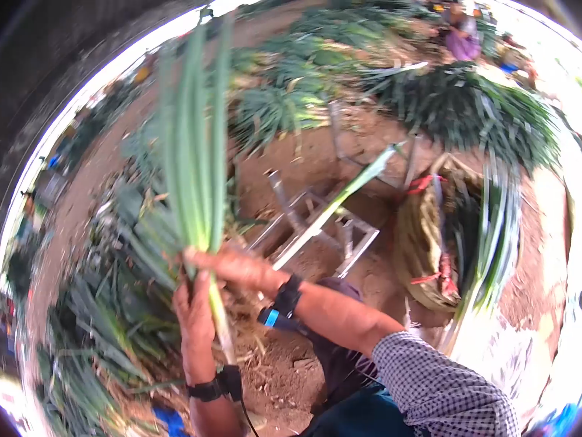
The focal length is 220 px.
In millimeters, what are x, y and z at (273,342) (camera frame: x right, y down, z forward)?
(-71, 498, 799)

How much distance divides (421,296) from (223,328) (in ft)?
2.36

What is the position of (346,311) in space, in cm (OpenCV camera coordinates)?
(8.9, 14.7, 32.8)

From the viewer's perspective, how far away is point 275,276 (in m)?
0.36

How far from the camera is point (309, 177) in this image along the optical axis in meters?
1.19

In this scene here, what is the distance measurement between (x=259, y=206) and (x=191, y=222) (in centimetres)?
84.8

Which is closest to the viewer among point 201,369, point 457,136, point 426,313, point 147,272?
point 201,369

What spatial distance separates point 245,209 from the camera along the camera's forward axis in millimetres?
1180

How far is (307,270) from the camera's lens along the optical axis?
94.4cm

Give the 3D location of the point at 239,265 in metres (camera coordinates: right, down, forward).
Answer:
(-0.082, 0.074, 0.343)

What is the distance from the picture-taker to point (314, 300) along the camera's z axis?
1.121ft

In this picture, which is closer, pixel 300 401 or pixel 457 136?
pixel 300 401

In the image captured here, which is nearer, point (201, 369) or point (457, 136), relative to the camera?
point (201, 369)

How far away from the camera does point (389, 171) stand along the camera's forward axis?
41.31 inches

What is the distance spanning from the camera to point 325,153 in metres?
1.18

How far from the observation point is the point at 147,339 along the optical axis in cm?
70.4

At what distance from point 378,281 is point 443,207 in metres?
0.41

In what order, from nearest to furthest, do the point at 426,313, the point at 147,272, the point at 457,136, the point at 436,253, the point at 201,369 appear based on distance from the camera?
the point at 201,369 < the point at 436,253 < the point at 426,313 < the point at 147,272 < the point at 457,136

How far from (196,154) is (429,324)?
98.6cm

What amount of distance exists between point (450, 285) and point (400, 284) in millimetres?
219

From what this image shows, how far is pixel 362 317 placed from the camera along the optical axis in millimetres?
317

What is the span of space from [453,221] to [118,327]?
4.680ft

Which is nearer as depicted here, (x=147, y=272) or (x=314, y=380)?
(x=314, y=380)
